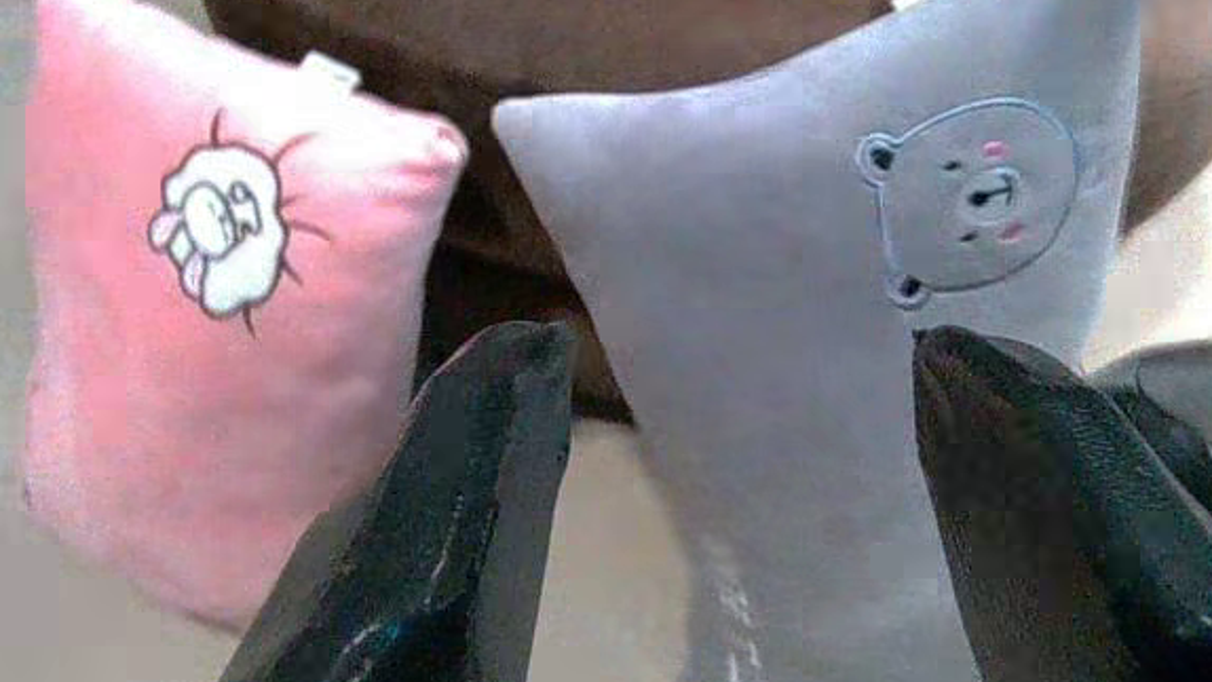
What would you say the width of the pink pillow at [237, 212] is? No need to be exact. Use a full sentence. The pink pillow at [237, 212] is approximately 0.21 m in width.
